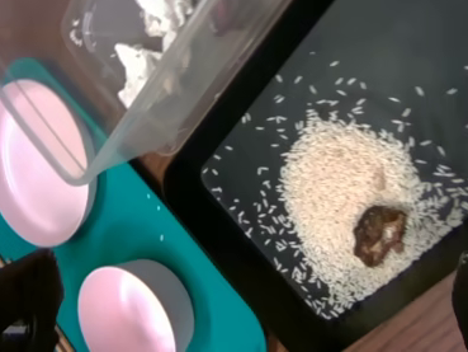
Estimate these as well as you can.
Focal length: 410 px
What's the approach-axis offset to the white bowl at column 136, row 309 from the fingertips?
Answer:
About 229 mm.
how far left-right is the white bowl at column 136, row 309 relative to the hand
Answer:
123 mm to the left.
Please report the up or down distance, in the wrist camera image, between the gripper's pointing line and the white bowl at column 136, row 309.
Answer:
277 mm down.
